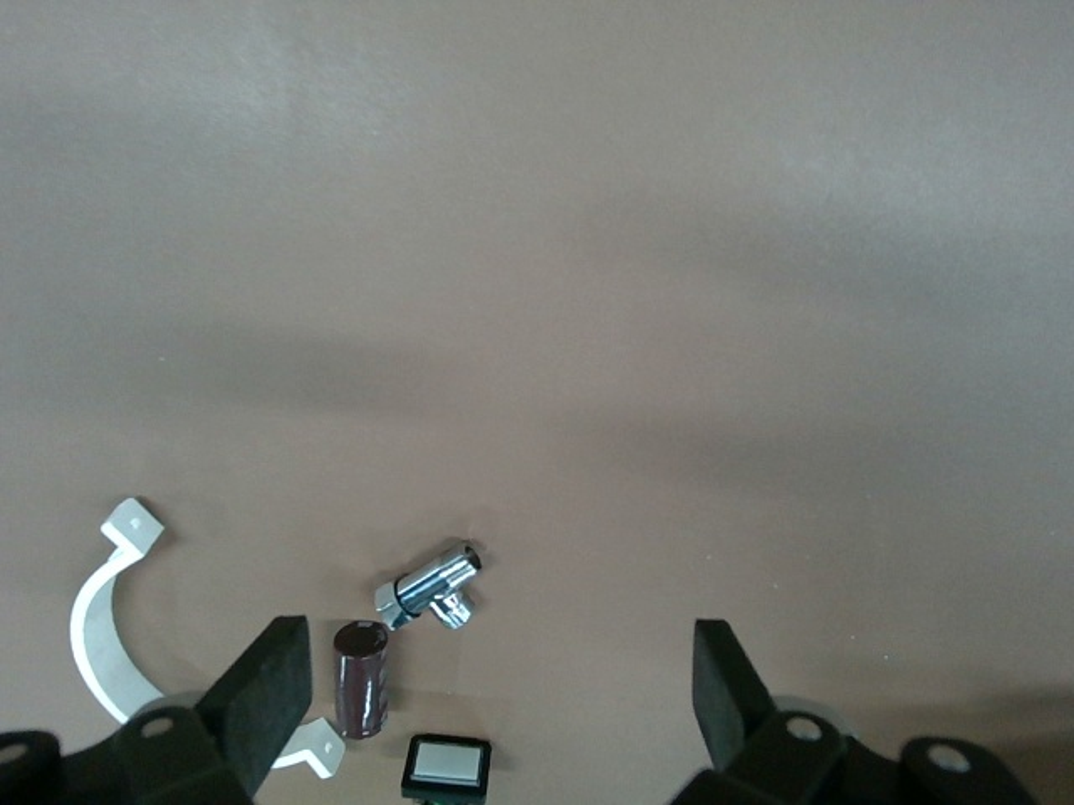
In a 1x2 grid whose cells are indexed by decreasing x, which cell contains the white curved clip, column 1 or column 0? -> column 1
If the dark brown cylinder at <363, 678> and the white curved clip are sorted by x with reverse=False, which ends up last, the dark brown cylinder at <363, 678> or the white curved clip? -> the dark brown cylinder
